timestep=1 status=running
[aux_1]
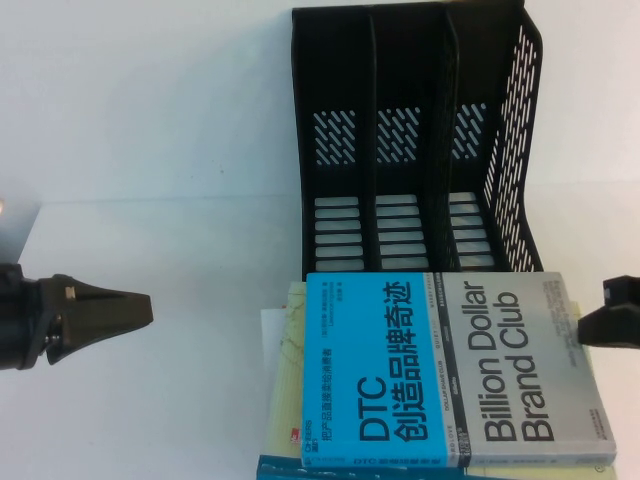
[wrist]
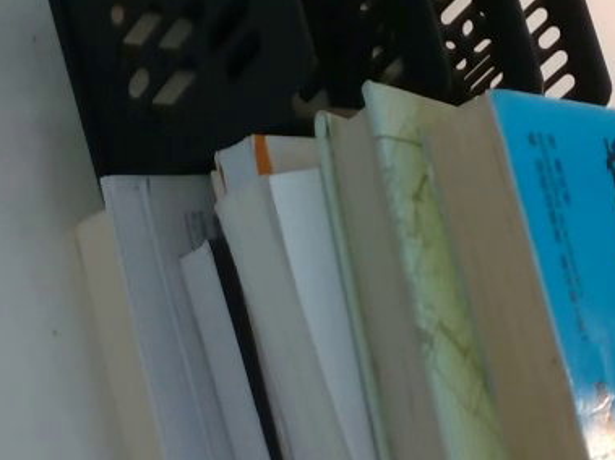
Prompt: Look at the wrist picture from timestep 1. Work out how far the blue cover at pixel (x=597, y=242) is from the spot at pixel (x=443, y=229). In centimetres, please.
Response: 5.8

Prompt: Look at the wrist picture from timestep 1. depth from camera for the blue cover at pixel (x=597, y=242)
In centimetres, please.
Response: 31.0

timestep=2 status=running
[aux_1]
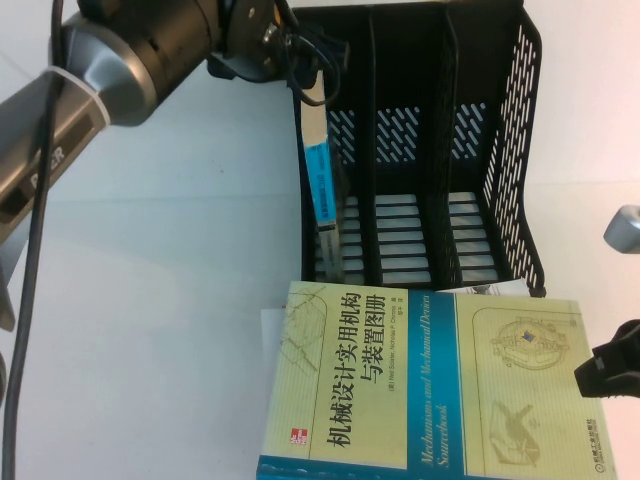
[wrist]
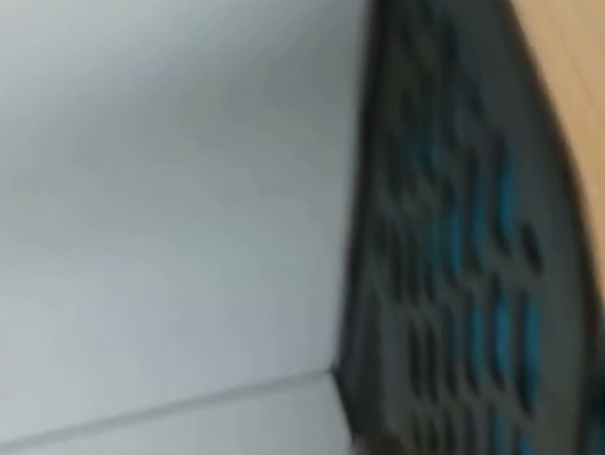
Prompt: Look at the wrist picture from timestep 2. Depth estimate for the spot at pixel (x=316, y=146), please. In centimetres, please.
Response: 30.5

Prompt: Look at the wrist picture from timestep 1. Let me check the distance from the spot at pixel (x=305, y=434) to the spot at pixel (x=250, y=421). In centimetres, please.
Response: 3.1

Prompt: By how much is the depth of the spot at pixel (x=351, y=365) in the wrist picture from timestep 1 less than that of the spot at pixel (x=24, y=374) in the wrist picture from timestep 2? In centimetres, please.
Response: 10.4

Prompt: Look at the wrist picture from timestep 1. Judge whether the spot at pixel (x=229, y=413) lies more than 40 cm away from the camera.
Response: No

